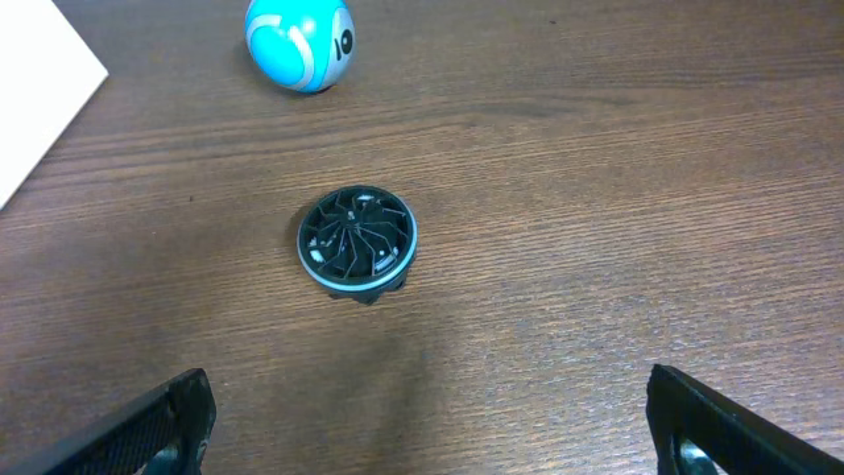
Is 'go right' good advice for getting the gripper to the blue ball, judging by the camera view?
no
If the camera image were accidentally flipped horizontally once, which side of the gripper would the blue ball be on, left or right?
right
